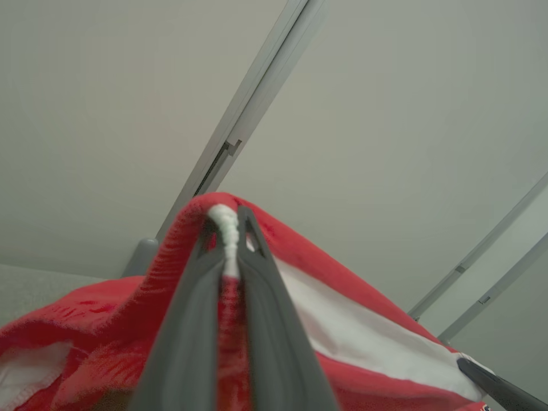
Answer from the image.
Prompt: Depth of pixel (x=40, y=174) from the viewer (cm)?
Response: 39.2 cm

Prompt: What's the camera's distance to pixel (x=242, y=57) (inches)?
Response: 17.2 in

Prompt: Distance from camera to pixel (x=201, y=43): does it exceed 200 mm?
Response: yes

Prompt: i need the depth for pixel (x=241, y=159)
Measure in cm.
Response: 53.0 cm

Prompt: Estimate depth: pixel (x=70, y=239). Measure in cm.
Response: 46.3 cm

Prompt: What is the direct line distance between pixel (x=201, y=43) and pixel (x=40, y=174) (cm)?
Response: 32.5 cm

